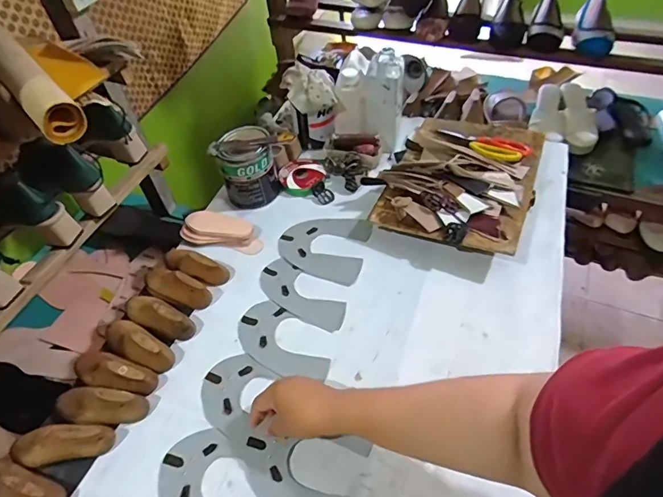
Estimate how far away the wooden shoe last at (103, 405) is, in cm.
63.6
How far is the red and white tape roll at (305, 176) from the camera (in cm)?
93.9
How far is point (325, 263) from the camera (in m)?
0.83
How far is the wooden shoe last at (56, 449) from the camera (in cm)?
60.7
